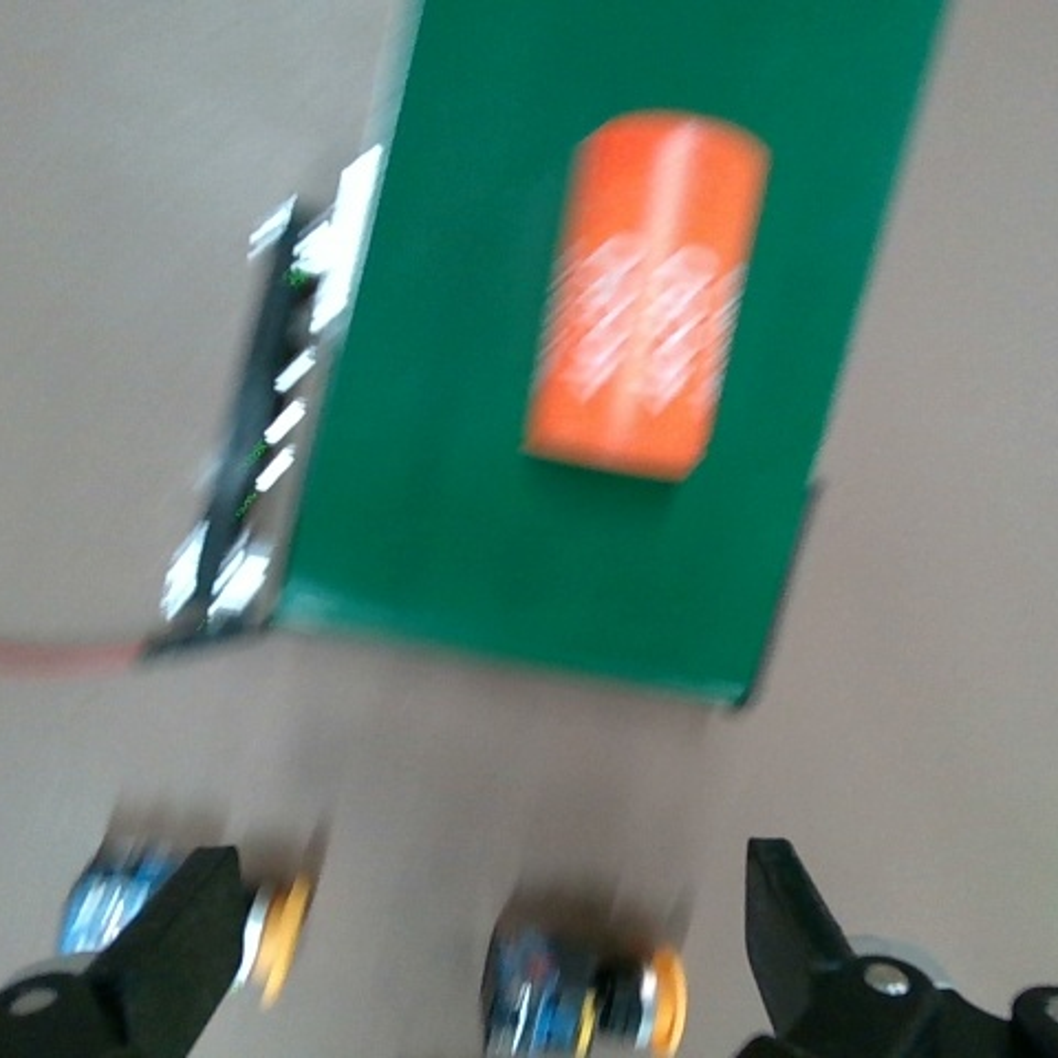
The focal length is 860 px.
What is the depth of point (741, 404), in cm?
25.7
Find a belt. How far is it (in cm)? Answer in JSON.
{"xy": [503, 441], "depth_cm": 24.8}
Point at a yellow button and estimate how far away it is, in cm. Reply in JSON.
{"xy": [594, 995], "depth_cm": 33.1}
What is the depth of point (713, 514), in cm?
26.2
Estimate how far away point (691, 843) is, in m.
0.362
